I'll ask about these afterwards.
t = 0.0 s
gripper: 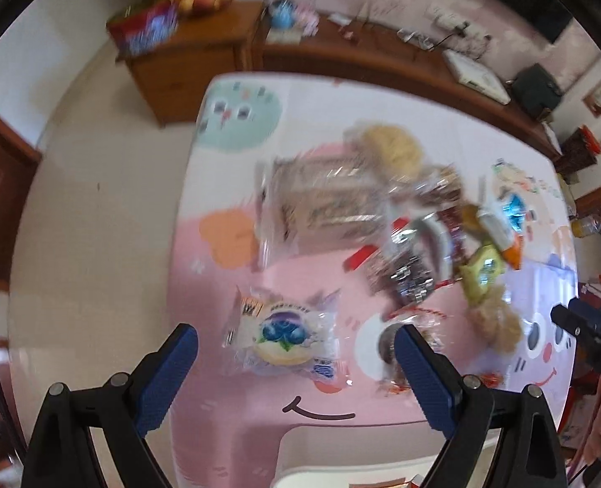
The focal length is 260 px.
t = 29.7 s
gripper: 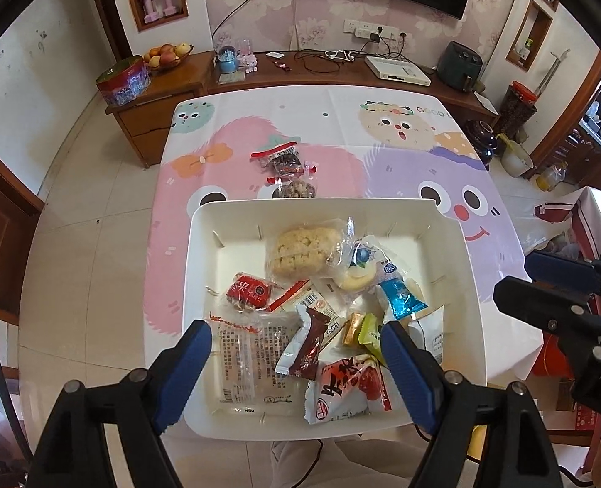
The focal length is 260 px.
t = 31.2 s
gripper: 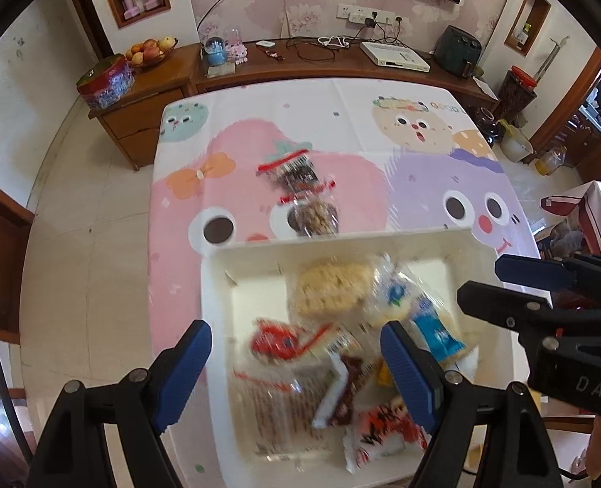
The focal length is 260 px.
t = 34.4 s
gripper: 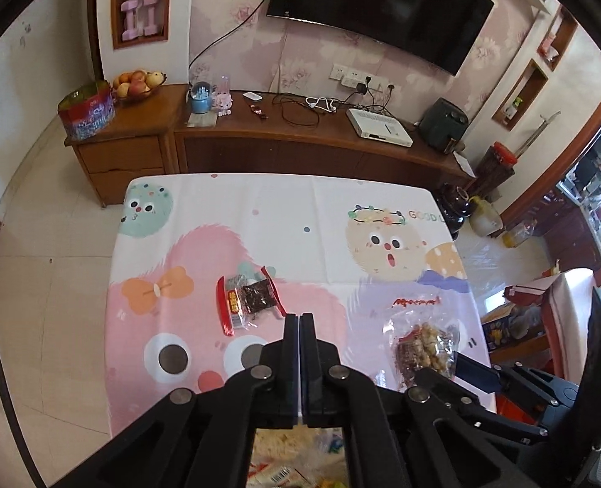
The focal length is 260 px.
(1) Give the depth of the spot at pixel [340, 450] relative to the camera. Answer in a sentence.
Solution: From the viewpoint of this photo, the spot at pixel [340, 450] is 8.7 in away.
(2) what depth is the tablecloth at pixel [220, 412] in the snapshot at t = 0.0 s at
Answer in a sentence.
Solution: The depth of the tablecloth at pixel [220, 412] in the snapshot at t = 0.0 s is 7.3 in.
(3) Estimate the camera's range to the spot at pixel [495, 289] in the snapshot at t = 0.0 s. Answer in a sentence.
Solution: By my estimate, the spot at pixel [495, 289] in the snapshot at t = 0.0 s is 8.7 in from the camera.
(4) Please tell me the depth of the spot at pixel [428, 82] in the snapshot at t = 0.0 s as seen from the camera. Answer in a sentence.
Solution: Along the camera's viewing axis, the spot at pixel [428, 82] in the snapshot at t = 0.0 s is 30.0 in out.
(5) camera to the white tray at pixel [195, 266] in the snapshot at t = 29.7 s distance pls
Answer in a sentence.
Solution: The distance between the camera and the white tray at pixel [195, 266] in the snapshot at t = 29.7 s comes out to 9.9 in.
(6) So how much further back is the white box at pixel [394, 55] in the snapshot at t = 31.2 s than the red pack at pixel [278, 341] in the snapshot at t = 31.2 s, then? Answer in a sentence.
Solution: From the viewpoint, the white box at pixel [394, 55] in the snapshot at t = 31.2 s is farther than the red pack at pixel [278, 341] in the snapshot at t = 31.2 s by approximately 29.6 in.
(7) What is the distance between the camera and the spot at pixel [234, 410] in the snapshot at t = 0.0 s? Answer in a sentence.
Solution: From where the picture was taken, the spot at pixel [234, 410] in the snapshot at t = 0.0 s is about 7.4 in away.
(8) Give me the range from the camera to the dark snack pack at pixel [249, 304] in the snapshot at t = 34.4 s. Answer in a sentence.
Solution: Looking through the camera, the dark snack pack at pixel [249, 304] in the snapshot at t = 34.4 s is about 12.8 in away.
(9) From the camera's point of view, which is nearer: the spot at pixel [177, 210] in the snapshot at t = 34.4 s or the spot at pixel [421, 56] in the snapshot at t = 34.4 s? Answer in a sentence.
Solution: Out of the spot at pixel [177, 210] in the snapshot at t = 34.4 s and the spot at pixel [421, 56] in the snapshot at t = 34.4 s, closest to the camera is the spot at pixel [177, 210] in the snapshot at t = 34.4 s.
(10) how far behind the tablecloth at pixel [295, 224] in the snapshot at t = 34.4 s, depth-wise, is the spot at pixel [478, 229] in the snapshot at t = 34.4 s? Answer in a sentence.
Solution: The camera's distance to the spot at pixel [478, 229] in the snapshot at t = 34.4 s is greater than its distance to the tablecloth at pixel [295, 224] in the snapshot at t = 34.4 s by 45.6 in.
